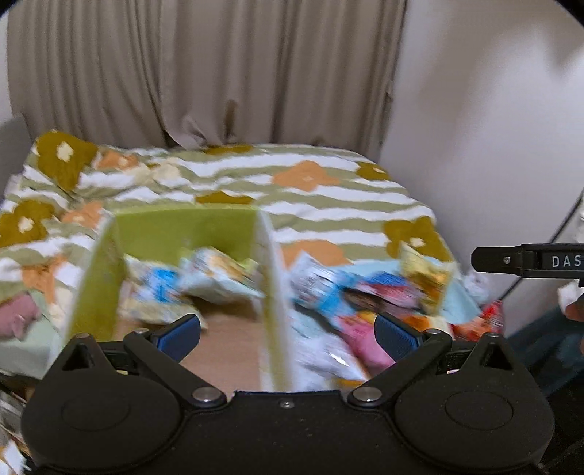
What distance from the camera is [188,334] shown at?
12.4cm

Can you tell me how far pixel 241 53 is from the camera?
3.305ft

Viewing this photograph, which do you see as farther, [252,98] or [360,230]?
[252,98]

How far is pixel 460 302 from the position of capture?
469 millimetres

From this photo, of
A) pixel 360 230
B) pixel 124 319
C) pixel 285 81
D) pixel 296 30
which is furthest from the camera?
pixel 285 81

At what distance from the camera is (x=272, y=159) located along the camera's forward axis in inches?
45.49

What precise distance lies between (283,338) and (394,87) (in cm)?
156.1

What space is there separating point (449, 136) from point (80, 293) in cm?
134.7

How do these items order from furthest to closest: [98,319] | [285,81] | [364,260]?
[285,81] → [364,260] → [98,319]

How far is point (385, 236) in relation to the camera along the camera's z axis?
90.3 cm

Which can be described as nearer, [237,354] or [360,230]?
[237,354]

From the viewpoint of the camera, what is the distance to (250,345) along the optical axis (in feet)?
1.221

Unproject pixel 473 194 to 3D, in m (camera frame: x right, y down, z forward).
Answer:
(0.773, -0.245, 0.913)

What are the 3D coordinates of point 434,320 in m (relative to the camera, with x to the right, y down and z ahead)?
(0.233, 0.106, 0.377)

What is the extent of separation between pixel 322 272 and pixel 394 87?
55.96 inches

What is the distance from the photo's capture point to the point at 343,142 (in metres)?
1.512

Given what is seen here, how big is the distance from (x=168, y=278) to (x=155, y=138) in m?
1.243

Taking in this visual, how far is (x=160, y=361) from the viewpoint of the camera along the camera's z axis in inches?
2.91

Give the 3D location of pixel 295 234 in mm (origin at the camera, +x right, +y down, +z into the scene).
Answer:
(26, -61, 862)

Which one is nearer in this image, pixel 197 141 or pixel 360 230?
pixel 360 230

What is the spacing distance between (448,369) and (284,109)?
4.983 ft

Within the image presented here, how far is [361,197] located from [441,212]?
1.412 feet

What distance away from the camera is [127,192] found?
91.4 cm
